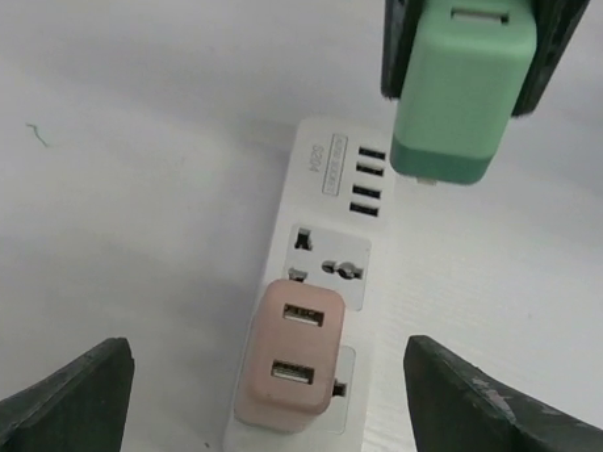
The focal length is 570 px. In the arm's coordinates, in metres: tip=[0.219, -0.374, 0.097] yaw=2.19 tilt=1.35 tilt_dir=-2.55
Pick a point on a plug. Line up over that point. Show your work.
Plug: at (288, 380)
Going straight down, the gripper lands at: (263, 368)
Error right in the image ≈ 0.007 m
Error up in the image ≈ -0.004 m
Image right, in the arm's axes = (cos(yaw), sin(yaw)) = (cos(2.19), sin(2.19)) = (-0.580, 0.814)
Image up, in the arm's axes = (-sin(yaw), cos(yaw)) = (-0.814, -0.580)
Move = error right * image right + error up * image up = 0.007 * (-0.580, 0.814) + (-0.004) * (-0.814, -0.580) = (-0.001, 0.008) m
Goal = tip + move = (0.219, -0.374) + (-0.001, 0.008) = (0.218, -0.366) m
Length of the move = sqrt((-0.001)^2 + 0.008^2) = 0.008 m
Lined up before moving (within 0.02 m)? 0.008 < 0.02, so yes
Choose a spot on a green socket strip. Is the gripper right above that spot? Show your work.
Green socket strip: at (477, 26)
Going straight down, the gripper lands at: (263, 368)
Error right in the image ≈ 0.039 m
Error up in the image ≈ 0.052 m
Image right, in the arm's axes = (cos(yaw), sin(yaw)) = (cos(2.19), sin(2.19)) = (-0.580, 0.814)
Image up, in the arm's axes = (-sin(yaw), cos(yaw)) = (-0.814, -0.580)
Move = error right * image right + error up * image up = 0.039 * (-0.580, 0.814) + 0.052 * (-0.814, -0.580) = (-0.065, 0.002) m
Goal = tip + move = (0.219, -0.374) + (-0.065, 0.002) = (0.154, -0.372) m
Length of the move = sqrt((-0.065)^2 + 0.002^2) = 0.065 m
Lined up (within 0.02 m)? 0.065 >= 0.02, so no
